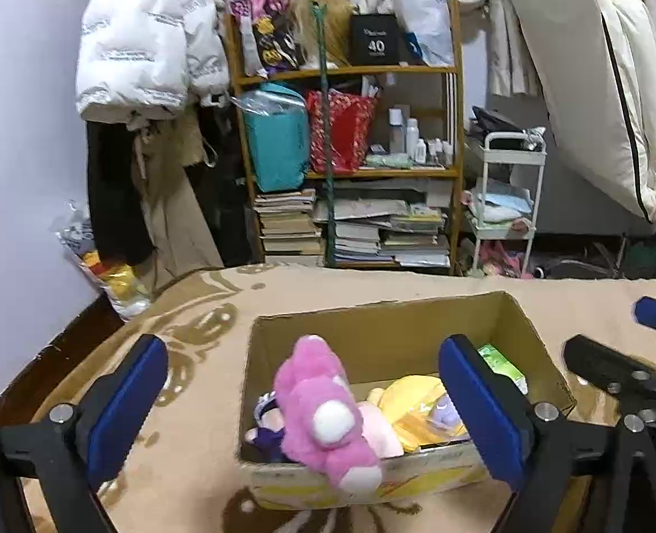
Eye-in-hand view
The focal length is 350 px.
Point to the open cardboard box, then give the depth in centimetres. (x=389, y=330), 33 cm
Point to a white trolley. (x=509, y=198)
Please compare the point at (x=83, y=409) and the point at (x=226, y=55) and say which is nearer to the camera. The point at (x=83, y=409) is nearer.
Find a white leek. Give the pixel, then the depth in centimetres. The camera can't see the white leek from here.
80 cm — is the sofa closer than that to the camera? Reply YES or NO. This photo doesn't show any sofa.
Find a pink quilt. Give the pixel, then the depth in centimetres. I'd need a view that shows the pink quilt, and this one doesn't.
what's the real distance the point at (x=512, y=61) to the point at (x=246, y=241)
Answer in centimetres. About 114 cm.
